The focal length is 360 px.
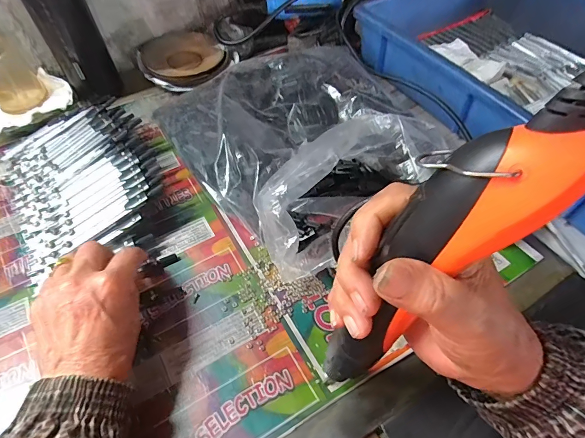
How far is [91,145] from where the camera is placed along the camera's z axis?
0.400 metres

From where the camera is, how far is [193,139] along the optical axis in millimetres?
387

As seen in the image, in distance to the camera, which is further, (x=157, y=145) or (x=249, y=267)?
(x=157, y=145)

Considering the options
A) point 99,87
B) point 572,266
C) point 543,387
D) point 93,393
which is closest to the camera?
point 543,387

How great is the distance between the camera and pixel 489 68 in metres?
0.514

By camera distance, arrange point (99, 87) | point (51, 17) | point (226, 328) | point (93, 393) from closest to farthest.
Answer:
point (93, 393)
point (226, 328)
point (51, 17)
point (99, 87)

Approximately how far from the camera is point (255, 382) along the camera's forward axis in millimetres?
285

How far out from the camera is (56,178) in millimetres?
387

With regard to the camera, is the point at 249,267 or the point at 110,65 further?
the point at 110,65

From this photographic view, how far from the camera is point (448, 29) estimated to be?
23.78 inches

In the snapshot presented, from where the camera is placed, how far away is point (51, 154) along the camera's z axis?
0.407 m

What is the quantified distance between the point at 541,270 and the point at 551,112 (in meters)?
0.281

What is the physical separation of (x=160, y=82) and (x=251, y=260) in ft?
1.017

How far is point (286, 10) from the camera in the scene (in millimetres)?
542

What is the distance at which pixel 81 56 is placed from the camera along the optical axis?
457mm

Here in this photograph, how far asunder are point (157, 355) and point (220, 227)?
137 mm

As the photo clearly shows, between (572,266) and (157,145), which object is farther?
(157,145)

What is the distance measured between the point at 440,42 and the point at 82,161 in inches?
21.38

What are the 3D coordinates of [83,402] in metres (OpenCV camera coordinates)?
(-0.127, 0.112, 0.216)

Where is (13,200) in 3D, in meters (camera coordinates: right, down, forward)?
(-0.315, -0.021, 0.397)

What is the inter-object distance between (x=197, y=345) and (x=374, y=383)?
14.6 centimetres

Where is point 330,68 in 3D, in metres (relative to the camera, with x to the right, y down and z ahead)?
(0.045, -0.185, 0.444)

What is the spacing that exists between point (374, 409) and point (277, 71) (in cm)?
38.2
